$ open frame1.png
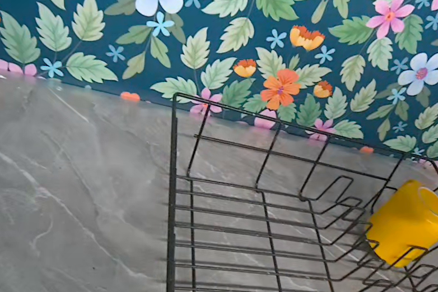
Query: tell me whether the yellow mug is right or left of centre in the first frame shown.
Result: right
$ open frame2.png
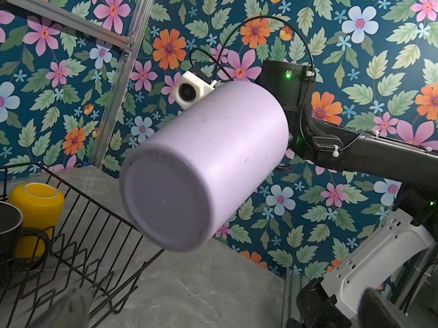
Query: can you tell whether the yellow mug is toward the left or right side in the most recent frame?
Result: left
